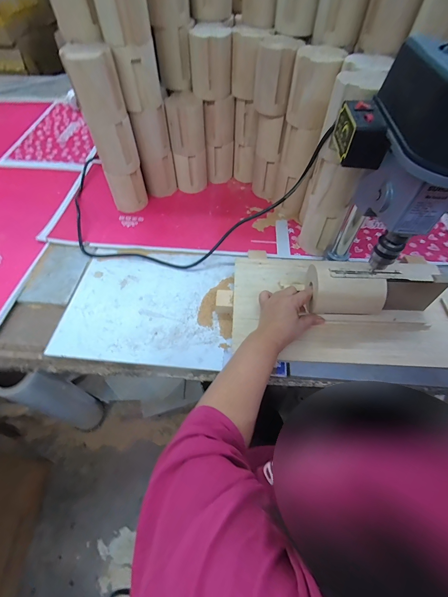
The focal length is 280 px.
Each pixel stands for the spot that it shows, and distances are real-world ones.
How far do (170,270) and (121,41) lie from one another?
1.270ft

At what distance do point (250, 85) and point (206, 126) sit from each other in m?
0.123

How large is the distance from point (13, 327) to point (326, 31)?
2.431 feet

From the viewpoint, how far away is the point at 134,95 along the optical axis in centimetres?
51.7

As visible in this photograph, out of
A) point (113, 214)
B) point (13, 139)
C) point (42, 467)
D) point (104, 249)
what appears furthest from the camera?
point (42, 467)

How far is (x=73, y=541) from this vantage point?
33.56 inches

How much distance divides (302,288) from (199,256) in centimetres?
23.0

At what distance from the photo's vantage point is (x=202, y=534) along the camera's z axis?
155 mm

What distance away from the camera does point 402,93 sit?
0.957ft

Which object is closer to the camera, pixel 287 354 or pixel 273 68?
pixel 287 354

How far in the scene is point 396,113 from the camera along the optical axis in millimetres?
295

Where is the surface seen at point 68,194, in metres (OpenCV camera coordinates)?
(-0.397, -0.266, 0.704)

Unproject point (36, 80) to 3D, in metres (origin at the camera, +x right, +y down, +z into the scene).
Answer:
(-0.725, -0.846, 1.070)

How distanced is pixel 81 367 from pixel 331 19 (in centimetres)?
70.9

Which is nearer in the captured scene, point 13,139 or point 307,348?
point 307,348

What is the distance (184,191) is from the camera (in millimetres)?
713

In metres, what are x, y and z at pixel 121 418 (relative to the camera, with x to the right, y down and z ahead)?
(-0.371, 0.435, 1.004)

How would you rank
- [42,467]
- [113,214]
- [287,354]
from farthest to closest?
[42,467]
[113,214]
[287,354]

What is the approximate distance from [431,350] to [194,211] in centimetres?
53.8

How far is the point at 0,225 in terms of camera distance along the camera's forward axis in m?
0.637

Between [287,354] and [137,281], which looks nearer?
[287,354]

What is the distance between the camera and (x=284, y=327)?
0.401m

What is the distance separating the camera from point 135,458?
96.7 cm
